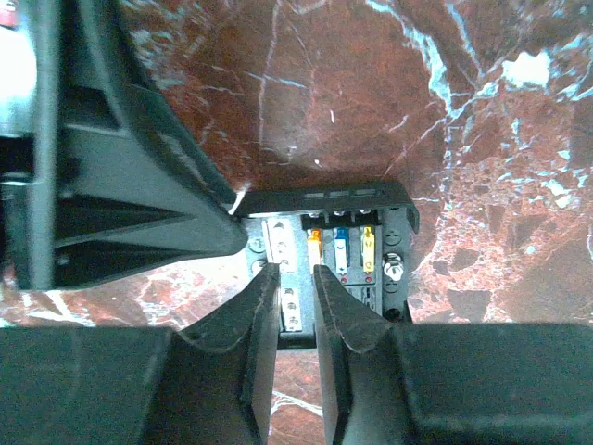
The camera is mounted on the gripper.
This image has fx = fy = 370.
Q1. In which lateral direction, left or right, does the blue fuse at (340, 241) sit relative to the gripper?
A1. right

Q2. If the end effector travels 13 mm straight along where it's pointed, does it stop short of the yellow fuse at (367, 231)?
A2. yes

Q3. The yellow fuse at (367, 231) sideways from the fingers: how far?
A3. 3.8 cm to the right

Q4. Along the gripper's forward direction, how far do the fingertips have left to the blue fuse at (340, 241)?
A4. 2.3 cm

